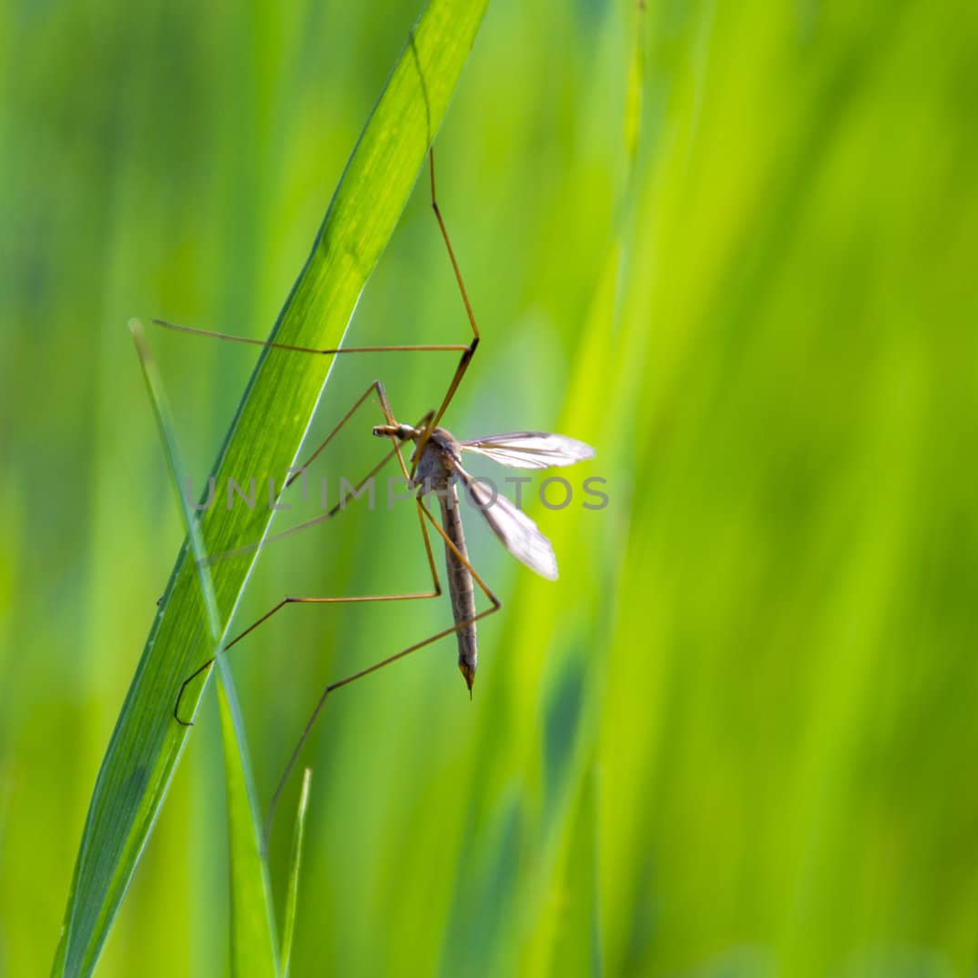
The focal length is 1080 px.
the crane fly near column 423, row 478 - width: 1.4 inches
